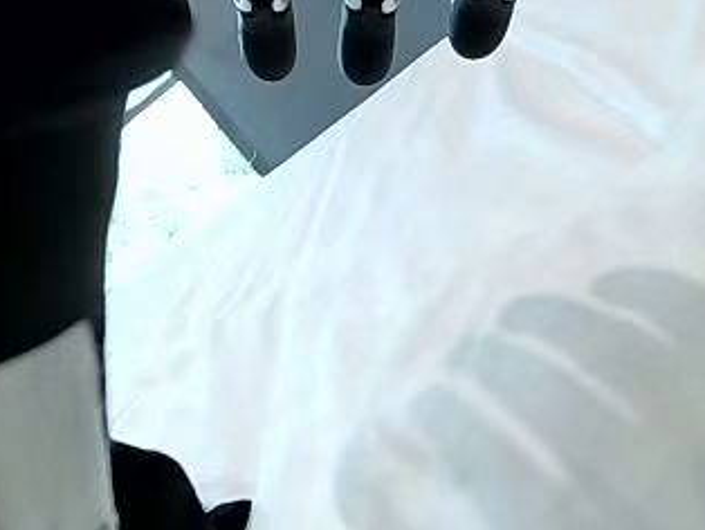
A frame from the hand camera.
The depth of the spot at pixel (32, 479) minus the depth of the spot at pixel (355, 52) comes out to -0.11 m.
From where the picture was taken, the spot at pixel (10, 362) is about 0.07 m away.
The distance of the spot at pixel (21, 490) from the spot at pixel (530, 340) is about 0.25 m.
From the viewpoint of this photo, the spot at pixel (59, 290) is 0.07 m away.
